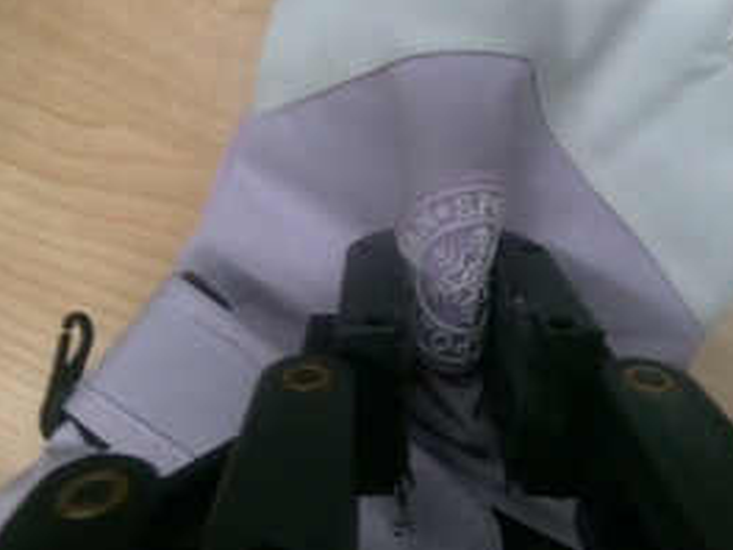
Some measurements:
10cm: is the spot at pixel x=359, y=295 farther than that from the camera?
Options: No | Yes
No

From where the camera stands, is the spot at pixel x=231, y=345 or the spot at pixel x=376, y=365 closer?
Options: the spot at pixel x=376, y=365 | the spot at pixel x=231, y=345
the spot at pixel x=376, y=365

the spot at pixel x=70, y=273 further than 37cm from cam
Options: Yes | No
No

what is distance of the spot at pixel x=420, y=151 to the camera
Options: 23.4cm | 5.7cm | 9.1cm | 14.6cm
9.1cm

Guess how far the spot at pixel x=365, y=126 is from the lens.
Options: 2.0cm | 0.9cm | 9.7cm | 4.5cm
9.7cm

Where along the depth axis is the spot at pixel x=503, y=81, counting from the camera?
Options: 5.7cm | 8.7cm | 3.7cm
8.7cm

